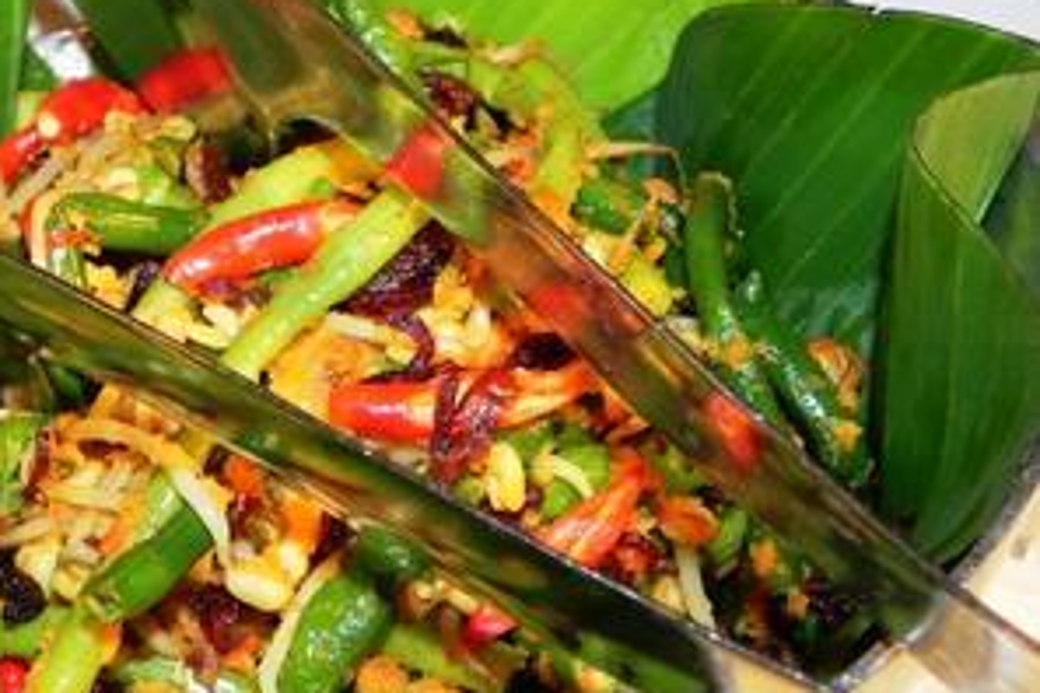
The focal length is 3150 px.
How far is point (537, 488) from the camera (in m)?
0.463
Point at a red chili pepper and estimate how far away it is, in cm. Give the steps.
Location: (257, 243)
Opposite edges: (166, 274), (355, 208)
Span in pixels = sqrt((355 - 166)^2 + (274 - 208)^2) = 200 px
Actual span ≈ 3.1 cm
Depth = focal length * actual span / span in pixels = 3150 * 3.1 / 200 = 48.8 cm
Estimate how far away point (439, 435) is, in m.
0.461
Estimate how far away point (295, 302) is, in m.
0.470
